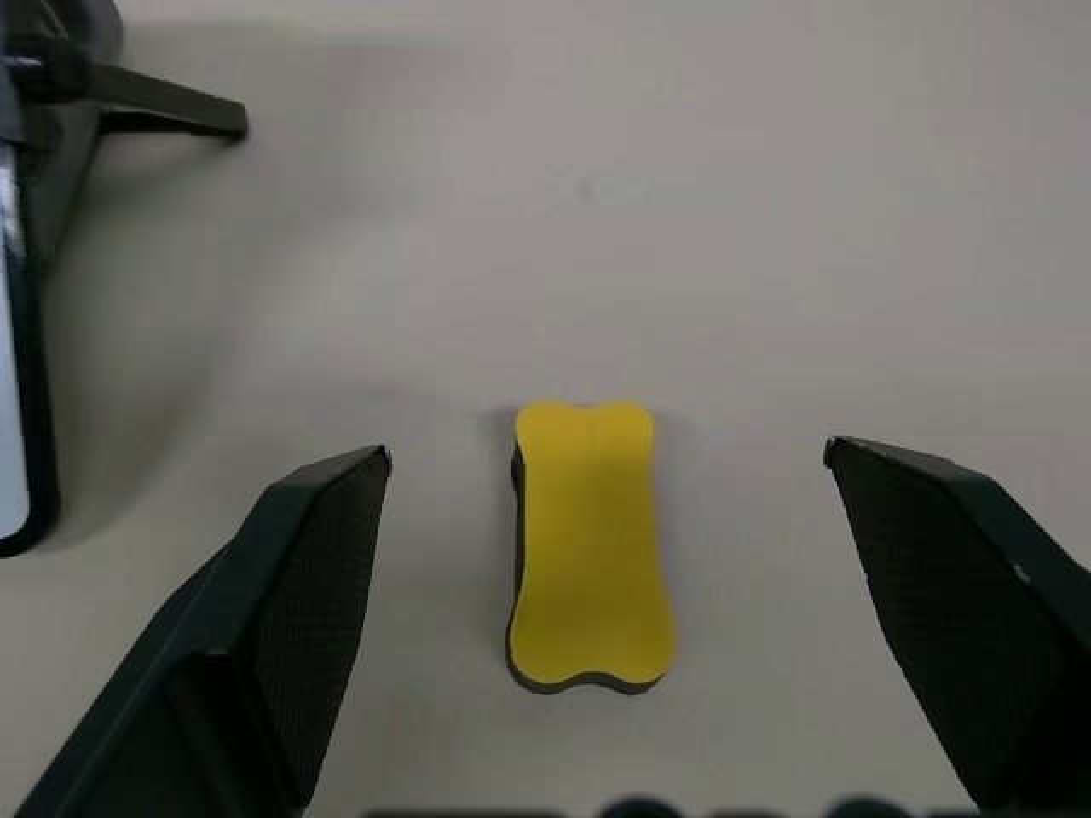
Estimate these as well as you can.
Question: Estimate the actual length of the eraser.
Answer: approx. 6.9 centimeters

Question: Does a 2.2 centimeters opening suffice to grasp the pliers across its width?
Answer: not in frame

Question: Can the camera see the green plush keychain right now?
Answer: nope

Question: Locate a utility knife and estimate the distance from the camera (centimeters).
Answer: no utility knife visible

